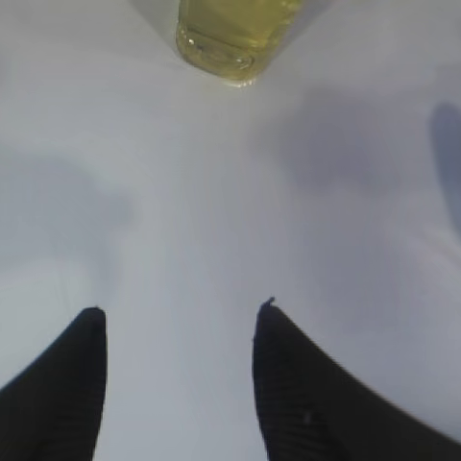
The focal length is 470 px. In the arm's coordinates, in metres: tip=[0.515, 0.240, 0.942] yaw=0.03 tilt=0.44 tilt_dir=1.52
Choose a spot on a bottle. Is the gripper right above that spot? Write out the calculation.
Bottle: pixel (227, 37)
Spot straight below the gripper: (164, 285)
Gap right in the image ≈ 0.034 m
Gap up in the image ≈ 0.145 m
Image right, in the arm's axes = (cos(yaw), sin(yaw)) = (cos(0.03), sin(0.03)) = (1.000, 0.030)
Image up, in the arm's axes = (-sin(yaw), cos(yaw)) = (-0.030, 1.000)
Move = gap right × image right + gap up × image up = 0.034 × (1.000, 0.030) + 0.145 × (-0.030, 1.000) = (0.030, 0.146) m
Target = tip + move = (0.515, 0.240) + (0.030, 0.146) = (0.545, 0.386) m
Length of the move = √(0.030² + 0.146²) = 0.149 m
Lined up (within 0.02 m)? 0.149 ≥ 0.02, so no
